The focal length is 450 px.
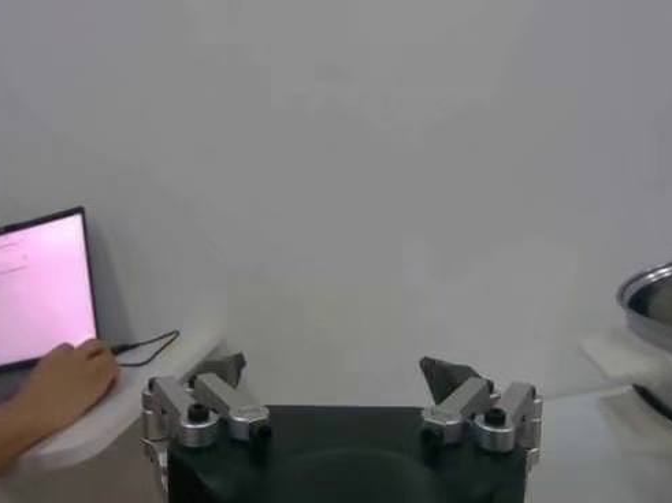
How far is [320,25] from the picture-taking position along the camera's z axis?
64.8 centimetres

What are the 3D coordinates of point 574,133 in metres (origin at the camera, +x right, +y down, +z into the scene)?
(0.326, -0.162, 0.629)

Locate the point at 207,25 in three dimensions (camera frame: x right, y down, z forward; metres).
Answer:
(-0.194, -0.340, 0.667)

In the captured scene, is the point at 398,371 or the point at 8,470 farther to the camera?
the point at 398,371

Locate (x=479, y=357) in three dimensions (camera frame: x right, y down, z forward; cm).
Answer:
(21.5, 15.9, 68.4)

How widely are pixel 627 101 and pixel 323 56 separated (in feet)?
1.375

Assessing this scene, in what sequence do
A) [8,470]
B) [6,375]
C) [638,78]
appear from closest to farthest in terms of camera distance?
[8,470] → [638,78] → [6,375]

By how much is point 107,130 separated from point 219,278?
30.0 centimetres

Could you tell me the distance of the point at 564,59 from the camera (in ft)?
2.029

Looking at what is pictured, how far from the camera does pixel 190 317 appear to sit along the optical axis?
0.730 meters

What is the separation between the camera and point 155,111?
695mm

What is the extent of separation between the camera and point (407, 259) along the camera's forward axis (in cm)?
67.8

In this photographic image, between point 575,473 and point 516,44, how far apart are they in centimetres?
54.4

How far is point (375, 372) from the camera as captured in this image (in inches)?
27.77

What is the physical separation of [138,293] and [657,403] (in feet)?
2.278

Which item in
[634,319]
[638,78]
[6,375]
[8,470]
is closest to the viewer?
[634,319]

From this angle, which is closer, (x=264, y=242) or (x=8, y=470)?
(x=8, y=470)

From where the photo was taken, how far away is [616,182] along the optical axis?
0.632 meters

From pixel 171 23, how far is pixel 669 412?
0.758m

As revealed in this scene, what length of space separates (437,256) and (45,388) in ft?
1.710

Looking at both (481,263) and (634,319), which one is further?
(481,263)

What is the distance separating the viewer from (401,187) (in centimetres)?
66.5

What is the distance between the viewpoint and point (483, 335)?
0.679 m
